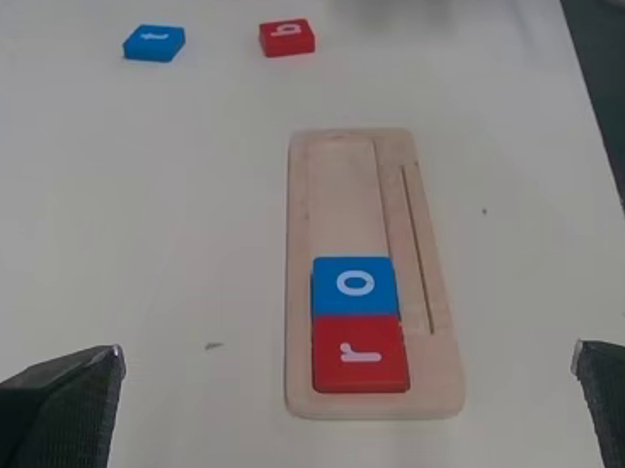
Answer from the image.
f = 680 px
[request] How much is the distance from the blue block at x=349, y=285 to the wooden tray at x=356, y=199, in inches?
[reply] ~2.4 inches.
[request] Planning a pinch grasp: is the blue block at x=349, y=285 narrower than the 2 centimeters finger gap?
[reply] Nope.
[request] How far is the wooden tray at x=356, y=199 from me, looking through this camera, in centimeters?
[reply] ~29.9 centimeters.
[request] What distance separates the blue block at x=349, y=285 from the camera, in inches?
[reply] ~10.0 inches.
